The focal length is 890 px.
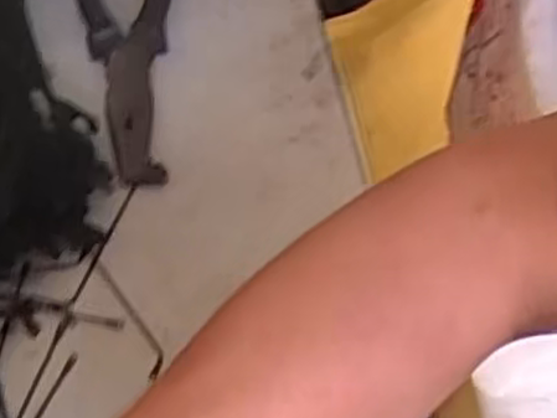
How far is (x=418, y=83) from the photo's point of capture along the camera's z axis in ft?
2.04

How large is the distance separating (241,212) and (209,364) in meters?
0.13

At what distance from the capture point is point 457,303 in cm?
28.3

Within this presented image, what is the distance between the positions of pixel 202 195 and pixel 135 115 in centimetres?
5.0

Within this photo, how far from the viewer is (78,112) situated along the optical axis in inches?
15.86

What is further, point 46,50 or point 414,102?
point 414,102

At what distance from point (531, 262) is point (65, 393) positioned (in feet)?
0.56

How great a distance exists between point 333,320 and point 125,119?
0.569ft

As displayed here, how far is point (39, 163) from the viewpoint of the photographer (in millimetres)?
376

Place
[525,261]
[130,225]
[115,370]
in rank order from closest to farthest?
[525,261] → [115,370] → [130,225]

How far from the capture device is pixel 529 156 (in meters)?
0.30

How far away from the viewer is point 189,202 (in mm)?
390

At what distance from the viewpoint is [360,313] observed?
0.27 meters

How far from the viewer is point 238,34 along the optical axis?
449 mm

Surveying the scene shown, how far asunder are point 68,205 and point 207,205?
61mm

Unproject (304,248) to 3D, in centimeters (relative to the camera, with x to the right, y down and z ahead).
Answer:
(0.8, 1.3, 29.3)

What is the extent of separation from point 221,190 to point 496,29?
1.470 feet

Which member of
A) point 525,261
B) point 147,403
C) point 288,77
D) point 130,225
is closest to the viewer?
point 147,403

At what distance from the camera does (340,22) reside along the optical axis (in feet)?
2.10

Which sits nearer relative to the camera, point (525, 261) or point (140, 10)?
point (525, 261)

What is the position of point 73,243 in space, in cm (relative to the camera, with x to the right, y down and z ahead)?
(-8.6, 1.5, 36.9)

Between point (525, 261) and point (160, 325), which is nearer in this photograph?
point (525, 261)

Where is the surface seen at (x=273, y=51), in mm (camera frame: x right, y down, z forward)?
(-3, -80, 448)
